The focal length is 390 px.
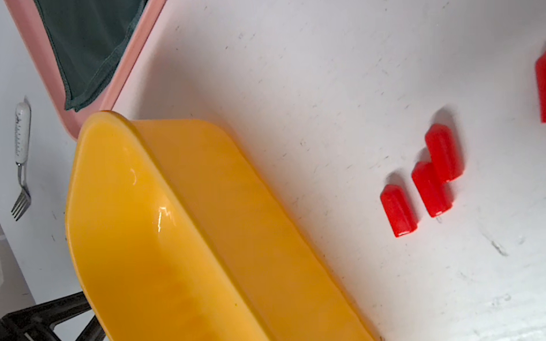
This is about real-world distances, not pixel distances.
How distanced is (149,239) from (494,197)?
0.264 meters

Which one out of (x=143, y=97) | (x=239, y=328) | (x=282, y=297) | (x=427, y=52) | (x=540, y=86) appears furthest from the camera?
(x=143, y=97)

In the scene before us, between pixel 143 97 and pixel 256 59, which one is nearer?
pixel 256 59

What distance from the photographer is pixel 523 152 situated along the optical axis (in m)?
0.138

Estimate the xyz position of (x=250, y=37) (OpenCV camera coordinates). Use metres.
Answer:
(-0.010, -0.071, 0.238)

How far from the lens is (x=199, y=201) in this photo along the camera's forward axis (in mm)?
208

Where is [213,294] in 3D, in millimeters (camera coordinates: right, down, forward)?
(-42, 90, 314)

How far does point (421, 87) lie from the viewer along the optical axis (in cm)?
16.6

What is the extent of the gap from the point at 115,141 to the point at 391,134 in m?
0.169

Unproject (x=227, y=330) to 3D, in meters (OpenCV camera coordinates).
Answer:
(-0.032, 0.116, 0.310)

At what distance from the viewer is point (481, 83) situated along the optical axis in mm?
146

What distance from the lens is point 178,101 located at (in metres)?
0.303

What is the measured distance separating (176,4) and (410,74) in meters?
0.176

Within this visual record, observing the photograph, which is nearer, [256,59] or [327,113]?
[327,113]

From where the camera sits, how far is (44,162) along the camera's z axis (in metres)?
0.525

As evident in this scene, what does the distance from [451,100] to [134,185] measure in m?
0.233

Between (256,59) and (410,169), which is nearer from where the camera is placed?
(410,169)

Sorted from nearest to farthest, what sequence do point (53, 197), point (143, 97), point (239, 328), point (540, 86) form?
point (540, 86) → point (239, 328) → point (143, 97) → point (53, 197)

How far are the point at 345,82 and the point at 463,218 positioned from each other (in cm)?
8.6

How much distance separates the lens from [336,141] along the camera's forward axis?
206mm

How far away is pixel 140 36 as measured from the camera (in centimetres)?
30.3

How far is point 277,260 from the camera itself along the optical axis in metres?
0.211

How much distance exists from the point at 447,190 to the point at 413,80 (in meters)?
0.049
